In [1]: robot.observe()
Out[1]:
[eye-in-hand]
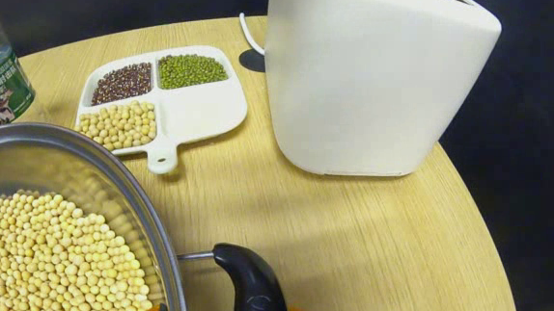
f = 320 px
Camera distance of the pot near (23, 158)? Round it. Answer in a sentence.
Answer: The camera's distance to the pot near (23, 158) comes out to 16 centimeters.
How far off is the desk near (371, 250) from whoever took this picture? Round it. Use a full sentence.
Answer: The range from the camera to the desk near (371, 250) is 19 centimeters.
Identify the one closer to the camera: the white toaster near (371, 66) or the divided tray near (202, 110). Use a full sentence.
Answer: Of the white toaster near (371, 66) and the divided tray near (202, 110), nearest the camera position is the white toaster.
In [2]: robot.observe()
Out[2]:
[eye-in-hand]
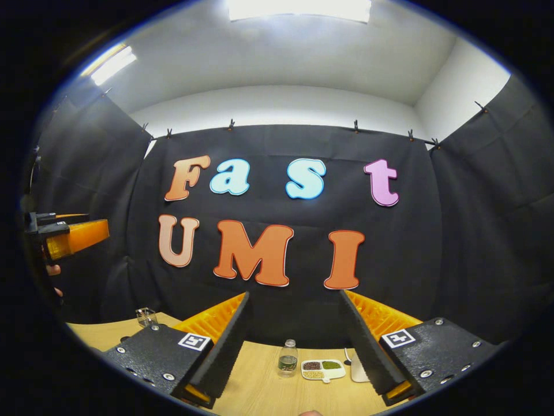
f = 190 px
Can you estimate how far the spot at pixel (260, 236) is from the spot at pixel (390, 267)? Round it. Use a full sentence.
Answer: The spot at pixel (260, 236) lies at a distance from the spot at pixel (390, 267) of about 55 centimeters.
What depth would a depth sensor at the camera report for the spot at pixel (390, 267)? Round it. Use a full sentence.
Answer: Seen from the camera, the spot at pixel (390, 267) lies at a depth of 61 centimeters.
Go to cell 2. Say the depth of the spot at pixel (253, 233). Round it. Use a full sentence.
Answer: The image puts the spot at pixel (253, 233) at a depth of 71 centimeters.
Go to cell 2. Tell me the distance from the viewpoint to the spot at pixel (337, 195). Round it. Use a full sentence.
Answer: From where the picture was taken, the spot at pixel (337, 195) is about 73 centimeters away.
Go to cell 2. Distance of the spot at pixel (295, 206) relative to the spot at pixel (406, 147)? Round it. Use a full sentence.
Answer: The distance from the spot at pixel (406, 147) to the spot at pixel (295, 206) is 78 centimeters.
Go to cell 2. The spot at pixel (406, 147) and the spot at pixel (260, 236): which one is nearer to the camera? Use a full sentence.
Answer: Looking at the spot at pixel (406, 147) and the spot at pixel (260, 236), what sits nearer the lens is the spot at pixel (260, 236).
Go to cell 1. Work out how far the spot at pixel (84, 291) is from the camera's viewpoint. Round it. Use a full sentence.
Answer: The camera is separated from the spot at pixel (84, 291) by 14 centimeters.
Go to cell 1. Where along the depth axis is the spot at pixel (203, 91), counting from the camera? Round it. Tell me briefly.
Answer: The spot at pixel (203, 91) sits 27 centimeters from the camera.
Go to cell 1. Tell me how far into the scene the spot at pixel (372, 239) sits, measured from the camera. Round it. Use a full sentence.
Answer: The range from the camera to the spot at pixel (372, 239) is 20 centimeters.
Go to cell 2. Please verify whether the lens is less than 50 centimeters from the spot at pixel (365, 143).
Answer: No.
